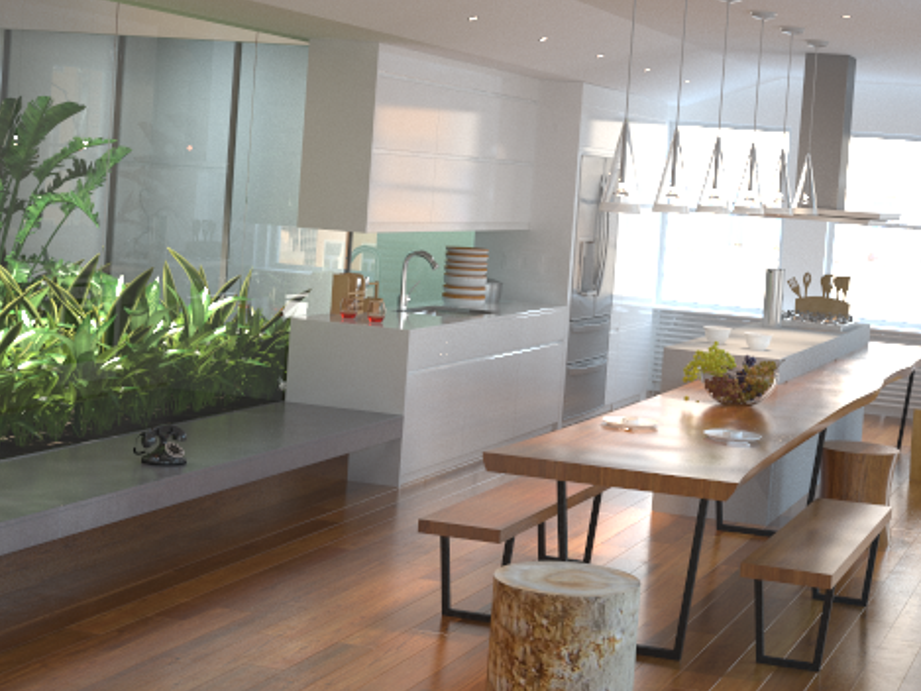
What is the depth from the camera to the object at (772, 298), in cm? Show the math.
Edges: (775, 268), (770, 327)
Actual size across the view ~ 36.2 cm
Size in pixels = sqrt((775 - 770)**2 + (327 - 268)**2) = 59 px
Focal length ~ 1740 px
Depth = focal length * actual size / size in pixels = 1740 * 36.2 / 59 = 1067.6 cm
